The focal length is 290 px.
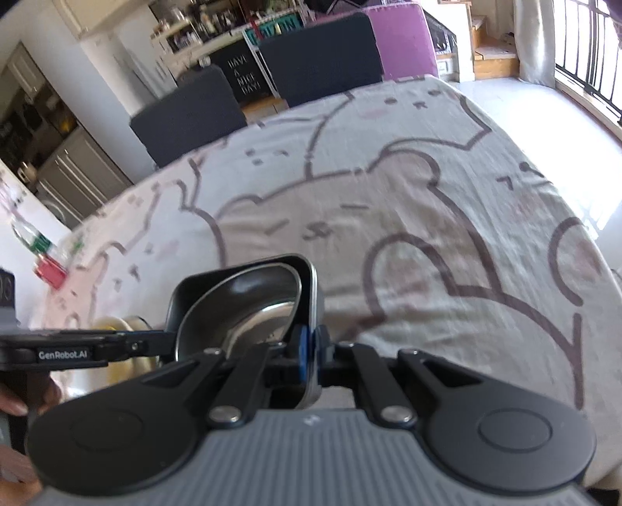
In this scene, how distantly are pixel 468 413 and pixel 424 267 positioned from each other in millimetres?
240

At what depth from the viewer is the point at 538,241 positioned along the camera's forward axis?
238 millimetres

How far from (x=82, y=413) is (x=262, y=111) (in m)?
2.202

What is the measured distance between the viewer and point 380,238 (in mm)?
311

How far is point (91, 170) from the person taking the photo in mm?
1974

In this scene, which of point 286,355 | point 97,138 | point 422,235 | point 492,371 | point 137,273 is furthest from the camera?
point 97,138

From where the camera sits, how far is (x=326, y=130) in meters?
0.461

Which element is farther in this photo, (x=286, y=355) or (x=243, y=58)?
(x=243, y=58)

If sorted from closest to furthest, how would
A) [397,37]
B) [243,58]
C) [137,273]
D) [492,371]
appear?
[492,371] → [137,273] → [397,37] → [243,58]

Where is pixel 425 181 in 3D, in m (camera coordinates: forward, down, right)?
(0.332, -0.103, 0.144)

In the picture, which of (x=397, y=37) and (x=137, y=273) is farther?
(x=397, y=37)

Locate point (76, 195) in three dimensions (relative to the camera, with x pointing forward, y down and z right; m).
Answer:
(2.124, -0.681, -2.335)

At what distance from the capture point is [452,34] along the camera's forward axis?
141.3 centimetres

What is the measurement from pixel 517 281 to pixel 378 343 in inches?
6.00

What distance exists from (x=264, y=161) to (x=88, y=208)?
2.881m

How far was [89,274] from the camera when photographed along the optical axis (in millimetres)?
506

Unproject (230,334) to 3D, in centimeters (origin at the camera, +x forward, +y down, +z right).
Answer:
(19.2, 4.9, -5.5)

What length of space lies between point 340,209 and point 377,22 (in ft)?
5.488

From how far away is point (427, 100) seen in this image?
1.403 ft

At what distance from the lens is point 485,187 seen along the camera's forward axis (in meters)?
0.296

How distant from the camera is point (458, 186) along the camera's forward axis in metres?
0.311

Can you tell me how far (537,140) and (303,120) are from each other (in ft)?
5.249

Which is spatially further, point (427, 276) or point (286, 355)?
point (427, 276)
